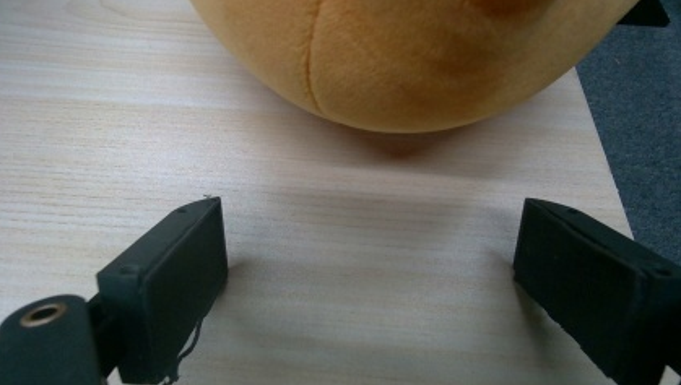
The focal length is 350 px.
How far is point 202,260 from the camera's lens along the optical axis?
0.076 meters

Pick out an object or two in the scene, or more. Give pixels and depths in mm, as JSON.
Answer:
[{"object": "orange plush toy", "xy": [402, 52], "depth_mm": 66}]

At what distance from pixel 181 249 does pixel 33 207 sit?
85mm

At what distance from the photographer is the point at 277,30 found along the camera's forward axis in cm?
7.2

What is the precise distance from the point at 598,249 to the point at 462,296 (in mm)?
42

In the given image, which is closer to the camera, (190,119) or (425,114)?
(425,114)

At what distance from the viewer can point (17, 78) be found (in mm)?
141

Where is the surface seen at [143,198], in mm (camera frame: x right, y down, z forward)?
(-65, 2, 116)

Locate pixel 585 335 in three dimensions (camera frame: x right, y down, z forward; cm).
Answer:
(4.9, 2.8, 7.0)

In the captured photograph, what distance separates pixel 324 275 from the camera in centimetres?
10.4

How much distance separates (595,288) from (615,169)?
3.350 feet

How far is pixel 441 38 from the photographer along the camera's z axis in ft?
0.202

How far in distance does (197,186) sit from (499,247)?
0.326 ft

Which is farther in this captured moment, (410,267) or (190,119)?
(190,119)

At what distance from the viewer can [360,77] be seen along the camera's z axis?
72 mm

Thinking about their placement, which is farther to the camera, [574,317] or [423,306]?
[423,306]

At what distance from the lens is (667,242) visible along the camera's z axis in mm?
779

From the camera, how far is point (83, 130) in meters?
0.129
